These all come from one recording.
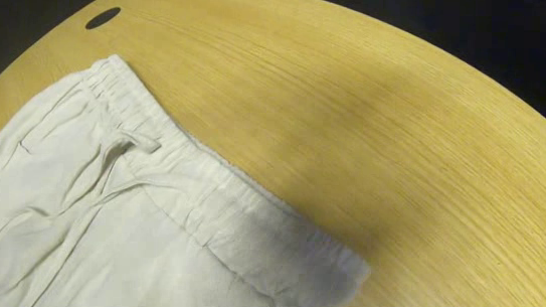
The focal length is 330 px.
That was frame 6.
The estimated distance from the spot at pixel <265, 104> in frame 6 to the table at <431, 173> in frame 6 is 4.7 inches.
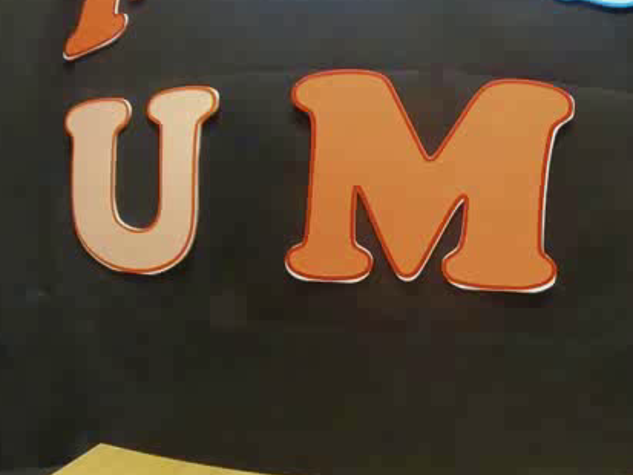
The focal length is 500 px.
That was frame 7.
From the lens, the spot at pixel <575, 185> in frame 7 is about 20.7 inches away.
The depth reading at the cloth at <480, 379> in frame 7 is 23.0 inches.
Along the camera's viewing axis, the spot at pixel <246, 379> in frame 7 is 26.2 inches out.
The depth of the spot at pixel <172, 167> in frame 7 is 25.5 inches.
